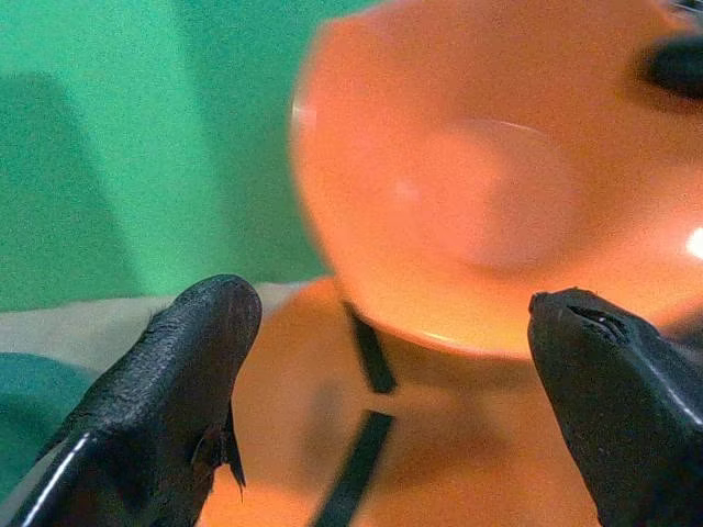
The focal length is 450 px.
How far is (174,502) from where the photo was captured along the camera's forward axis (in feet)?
0.219

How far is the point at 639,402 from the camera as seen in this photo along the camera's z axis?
0.067m

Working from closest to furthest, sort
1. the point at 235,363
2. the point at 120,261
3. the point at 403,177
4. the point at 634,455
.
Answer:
the point at 634,455 → the point at 235,363 → the point at 403,177 → the point at 120,261

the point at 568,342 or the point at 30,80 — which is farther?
the point at 30,80

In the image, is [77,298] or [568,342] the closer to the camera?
[568,342]

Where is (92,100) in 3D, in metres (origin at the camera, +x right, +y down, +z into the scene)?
(-0.183, -0.113, 0.312)

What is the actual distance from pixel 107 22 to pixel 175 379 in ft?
1.032

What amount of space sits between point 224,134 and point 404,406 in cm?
22.7

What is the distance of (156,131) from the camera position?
1.062 ft

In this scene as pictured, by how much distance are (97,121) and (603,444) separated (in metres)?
0.358

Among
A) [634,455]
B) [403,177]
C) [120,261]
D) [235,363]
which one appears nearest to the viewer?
[634,455]

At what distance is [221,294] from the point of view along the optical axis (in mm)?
86

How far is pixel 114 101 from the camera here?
31.3 centimetres

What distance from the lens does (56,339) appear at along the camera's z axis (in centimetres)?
36.0

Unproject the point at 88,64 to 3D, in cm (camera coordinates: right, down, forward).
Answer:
(-18.0, -13.3, 30.1)

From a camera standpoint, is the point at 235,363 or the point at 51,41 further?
the point at 51,41

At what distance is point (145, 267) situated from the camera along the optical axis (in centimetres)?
37.8

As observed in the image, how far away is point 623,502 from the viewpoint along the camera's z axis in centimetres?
6.9

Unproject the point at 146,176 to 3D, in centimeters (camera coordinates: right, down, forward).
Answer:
(-15.8, -6.5, 33.9)

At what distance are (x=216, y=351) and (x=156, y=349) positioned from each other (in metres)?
0.012

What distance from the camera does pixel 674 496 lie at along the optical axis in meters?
0.061

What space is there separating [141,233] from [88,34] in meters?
0.144

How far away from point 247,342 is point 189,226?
0.289m
